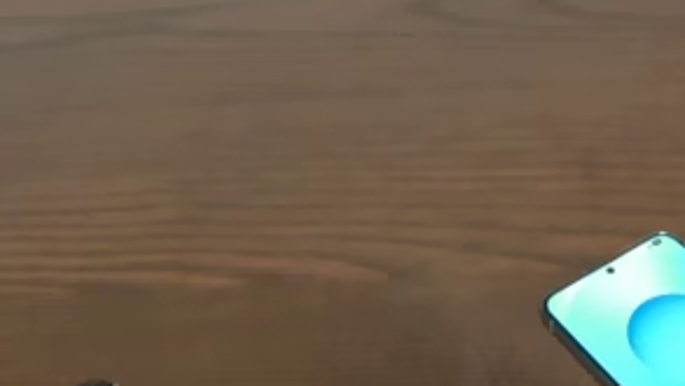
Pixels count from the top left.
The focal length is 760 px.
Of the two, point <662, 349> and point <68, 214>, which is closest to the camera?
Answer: Checking point <662, 349> against point <68, 214>, the one with less depth is point <662, 349>.
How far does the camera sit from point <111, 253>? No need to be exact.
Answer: Point <111, 253> has a depth from the camera of 37 cm.
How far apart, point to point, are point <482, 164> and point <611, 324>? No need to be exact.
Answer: A straight line from point <482, 164> to point <611, 324> would be 12 cm long.
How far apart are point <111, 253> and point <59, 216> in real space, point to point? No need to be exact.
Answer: The direct distance between point <111, 253> and point <59, 216> works out to 5 cm.
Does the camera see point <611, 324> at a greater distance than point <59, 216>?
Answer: No.
